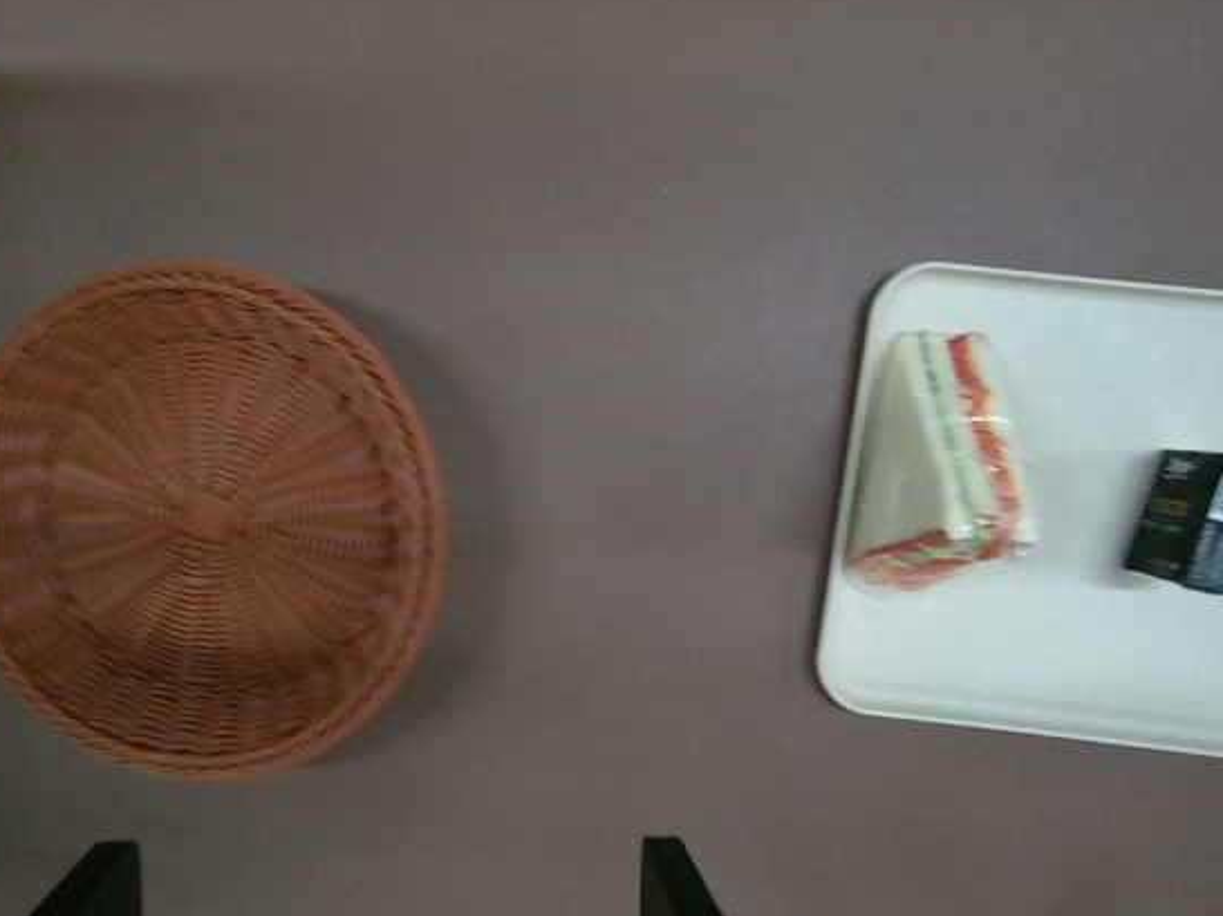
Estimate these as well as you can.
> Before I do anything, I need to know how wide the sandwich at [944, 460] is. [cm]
9 cm
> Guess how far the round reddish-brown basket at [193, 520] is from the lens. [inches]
21 in
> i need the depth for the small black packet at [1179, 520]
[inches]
19 in
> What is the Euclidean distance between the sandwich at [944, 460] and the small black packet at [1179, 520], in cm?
15 cm
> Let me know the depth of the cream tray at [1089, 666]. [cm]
51 cm
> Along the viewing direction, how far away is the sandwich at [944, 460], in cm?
44 cm
